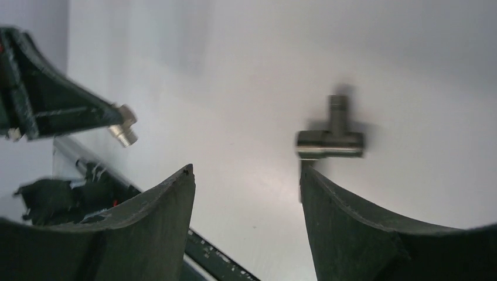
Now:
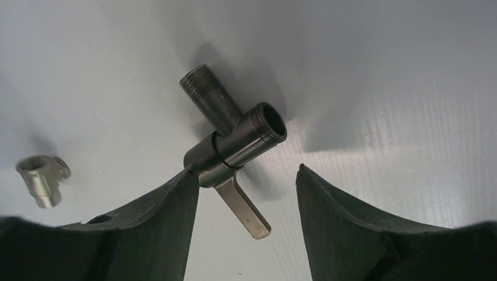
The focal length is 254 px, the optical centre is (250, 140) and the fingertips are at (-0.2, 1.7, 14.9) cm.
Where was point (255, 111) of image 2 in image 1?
[359, 135]
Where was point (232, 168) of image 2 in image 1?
[323, 154]
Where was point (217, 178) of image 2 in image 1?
[309, 154]
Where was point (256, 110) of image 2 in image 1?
[360, 134]
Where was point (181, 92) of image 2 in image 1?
[317, 100]
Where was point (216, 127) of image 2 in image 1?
[330, 129]
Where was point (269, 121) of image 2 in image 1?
[361, 144]
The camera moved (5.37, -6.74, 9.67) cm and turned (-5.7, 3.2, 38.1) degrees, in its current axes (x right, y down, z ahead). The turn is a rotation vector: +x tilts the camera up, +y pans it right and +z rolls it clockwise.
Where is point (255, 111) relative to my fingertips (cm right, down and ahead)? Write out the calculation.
Same point in image 1: (359, 135)
Lens distortion: small
With the camera's turn undone = (359, 135) rotated by (5.7, -3.2, -38.1) degrees = (311, 50)
Shift in y = 50 - 111 = -61 px
Pixels from centre = 50 - 140 = -90 px
Depth = (focal length · move down - pixels from centre · move ahead) / shift = (254 · (-6.74) - (-90) · 9.67) / (-61) = (-1711.96 - (-870.3)) / (-61) = -841.66 / (-61) = 13.8 cm
Right of the camera = (x - centre x) · depth / focal length = (255 - 250) · 13.8 / 254 = 0.3 cm
Down from the camera = (y - centre y) · depth / focal length = (111 - 140) · 13.8 / 254 = -1.6 cm
Offset = (right, down, depth) - fingertips = (0.3, -1.6, 13.8) - (-0.2, 1.7, 14.9) = (0.5, -3.3, -1.1) cm
Between the fingers? no
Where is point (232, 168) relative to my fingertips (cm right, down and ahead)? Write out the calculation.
Same point in image 1: (323, 154)
Lens distortion: small
With the camera's turn undone = (323, 154) rotated by (5.7, -3.2, -38.1) degrees = (294, 87)
Shift in y = 87 - 168 = -81 px
Pixels from centre = 87 - 140 = -53 px
Depth = (focal length · move down - pixels from centre · move ahead) / shift = (254 · (-6.74) - (-53) · 9.67) / (-81) = (-1711.96 - (-512.51)) / (-81) = -1199.45 / (-81) = 14.8 cm
Right of the camera = (x - centre x) · depth / focal length = (232 - 250) · 14.8 / 254 = -1.0 cm
Down from the camera = (y - centre y) · depth / focal length = (168 - 140) · 14.8 / 254 = 1.6 cm
Offset = (right, down, depth) - fingertips = (-1.0, 1.6, 14.8) - (-0.2, 1.7, 14.9) = (-0.8, -0.1, -0.1) cm
Between the fingers? yes
